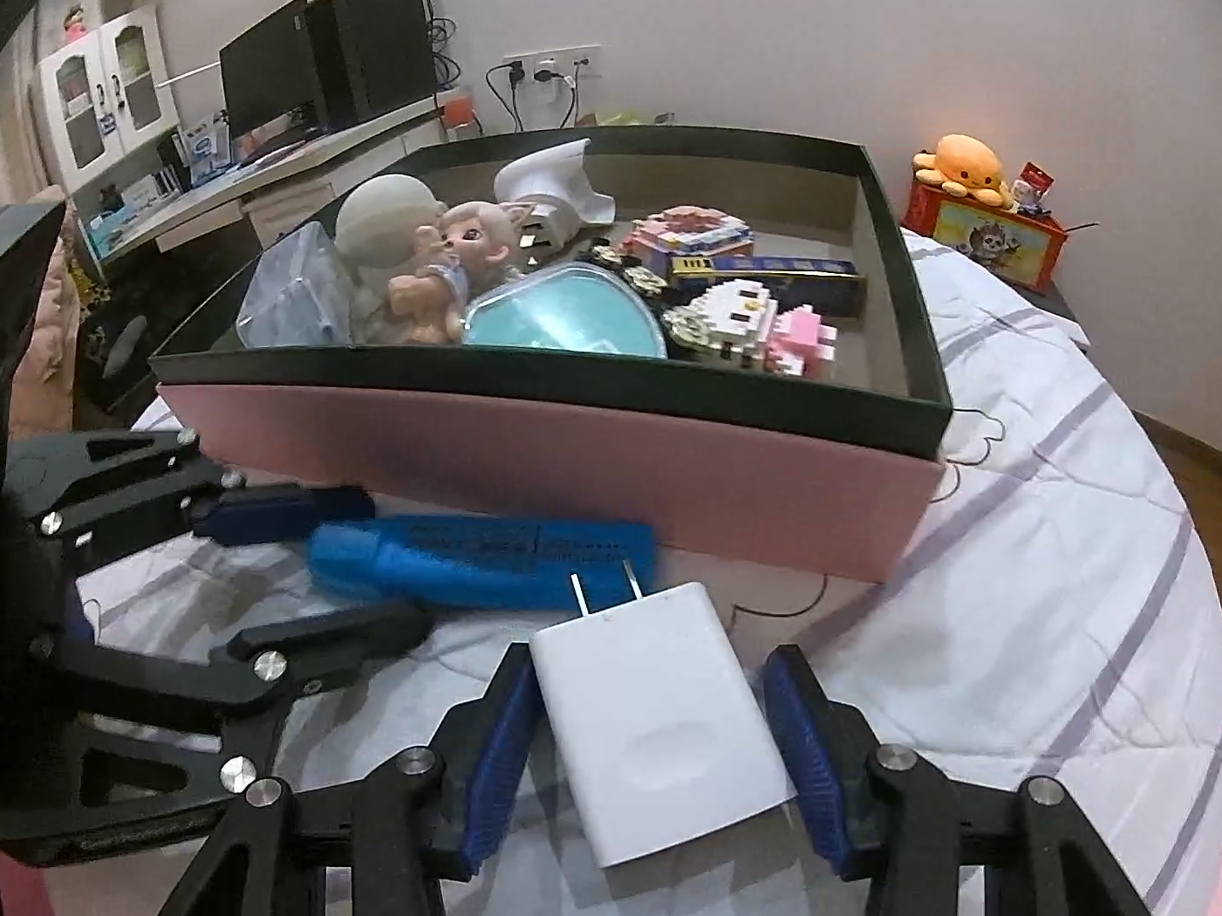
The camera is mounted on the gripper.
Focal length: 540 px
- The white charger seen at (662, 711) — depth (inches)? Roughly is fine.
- Approx. 4 inches.
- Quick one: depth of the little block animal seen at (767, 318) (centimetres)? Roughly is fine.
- Approx. 16 centimetres.
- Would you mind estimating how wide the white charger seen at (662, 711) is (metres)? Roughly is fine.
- Approx. 0.04 metres.
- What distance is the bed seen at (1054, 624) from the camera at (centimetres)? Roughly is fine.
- Approx. 12 centimetres.
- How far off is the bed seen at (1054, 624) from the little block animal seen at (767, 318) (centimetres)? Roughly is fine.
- Approx. 13 centimetres.
